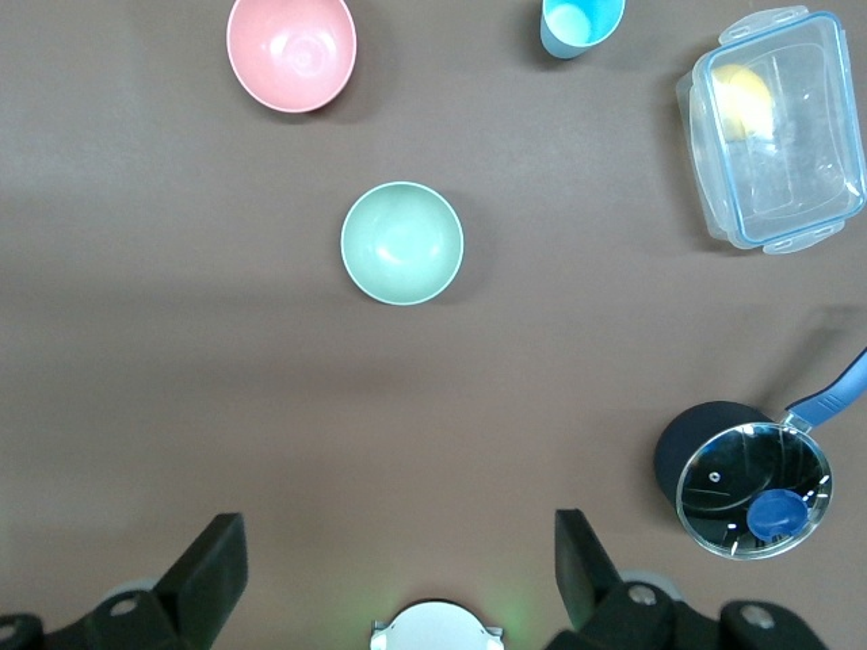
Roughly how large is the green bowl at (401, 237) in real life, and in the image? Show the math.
Real span ≈ 13.8 cm
Edge pixels: (402, 182), (402, 305)
Span in pixels = 305 - 182 = 123 px
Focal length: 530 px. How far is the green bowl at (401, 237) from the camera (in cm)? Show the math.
Depth = focal length * real span / span in pixels = 530 * 13.8 / 123 = 59.5 cm
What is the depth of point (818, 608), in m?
0.710
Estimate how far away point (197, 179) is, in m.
0.626
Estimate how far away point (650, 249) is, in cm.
62.2
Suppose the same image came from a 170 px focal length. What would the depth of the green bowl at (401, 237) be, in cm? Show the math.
Depth = focal length * real span / span in pixels = 170 * 13.8 / 123 = 19.1 cm
